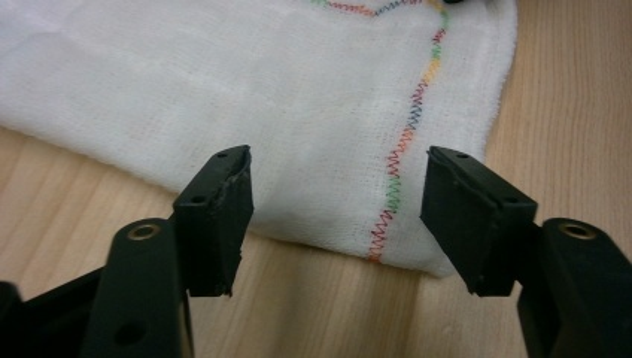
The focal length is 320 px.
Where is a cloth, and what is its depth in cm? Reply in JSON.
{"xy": [149, 82], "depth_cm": 13.8}
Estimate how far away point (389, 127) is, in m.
0.127
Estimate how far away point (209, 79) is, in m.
0.139
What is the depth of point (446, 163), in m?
0.091
